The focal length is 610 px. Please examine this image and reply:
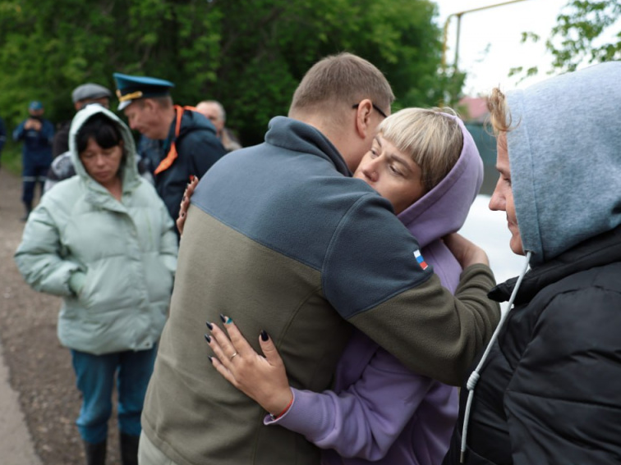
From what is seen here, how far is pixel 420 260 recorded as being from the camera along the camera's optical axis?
146 cm

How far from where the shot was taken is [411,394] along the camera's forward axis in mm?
1614

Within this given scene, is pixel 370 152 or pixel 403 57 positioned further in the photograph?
pixel 403 57

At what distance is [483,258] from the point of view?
1812mm

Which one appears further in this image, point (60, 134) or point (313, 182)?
point (60, 134)

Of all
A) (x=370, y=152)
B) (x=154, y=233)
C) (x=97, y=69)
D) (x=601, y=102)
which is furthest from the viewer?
(x=97, y=69)

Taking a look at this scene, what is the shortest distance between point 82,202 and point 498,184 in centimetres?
228

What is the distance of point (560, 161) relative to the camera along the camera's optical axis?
1116 mm

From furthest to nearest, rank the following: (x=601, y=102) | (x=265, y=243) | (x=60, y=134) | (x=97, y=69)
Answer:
1. (x=97, y=69)
2. (x=60, y=134)
3. (x=265, y=243)
4. (x=601, y=102)

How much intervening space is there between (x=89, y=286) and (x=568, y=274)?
2.43m

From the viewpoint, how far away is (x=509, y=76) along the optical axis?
433cm

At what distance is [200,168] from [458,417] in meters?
2.80

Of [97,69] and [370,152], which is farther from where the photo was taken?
[97,69]

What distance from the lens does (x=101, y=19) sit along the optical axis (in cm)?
1221

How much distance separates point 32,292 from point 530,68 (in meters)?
5.58

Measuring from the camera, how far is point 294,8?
46.6ft

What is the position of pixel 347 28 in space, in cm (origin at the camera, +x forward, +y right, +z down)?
(1504, 89, -498)

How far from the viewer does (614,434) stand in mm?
925

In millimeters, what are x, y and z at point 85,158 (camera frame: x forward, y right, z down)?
(3100, -1141, -375)

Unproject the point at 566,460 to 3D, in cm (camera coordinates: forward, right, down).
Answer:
(97, 40, 36)

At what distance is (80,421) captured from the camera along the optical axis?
3161 millimetres

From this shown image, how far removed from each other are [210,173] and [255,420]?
71 cm

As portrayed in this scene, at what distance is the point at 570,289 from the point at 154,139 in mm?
3815
